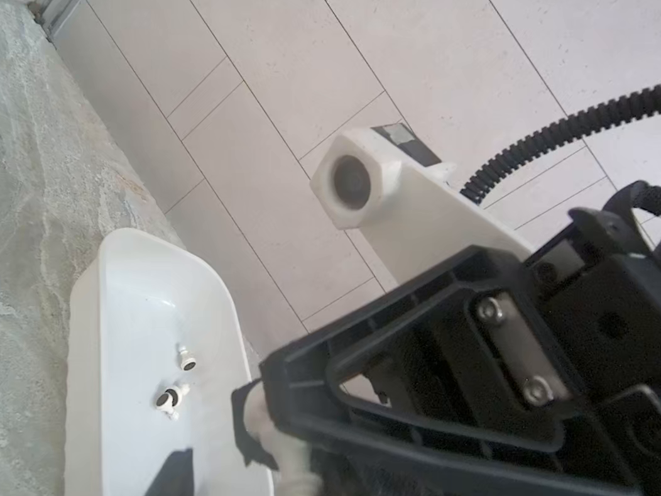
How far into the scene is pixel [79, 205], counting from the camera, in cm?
39.5
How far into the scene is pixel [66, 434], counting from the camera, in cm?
27.2
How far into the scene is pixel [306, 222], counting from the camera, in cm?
57.7
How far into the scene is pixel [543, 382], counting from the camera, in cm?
11.7
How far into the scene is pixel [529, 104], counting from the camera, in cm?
50.9
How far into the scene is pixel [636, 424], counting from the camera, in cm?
10.9
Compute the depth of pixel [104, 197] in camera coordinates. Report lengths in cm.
43.4
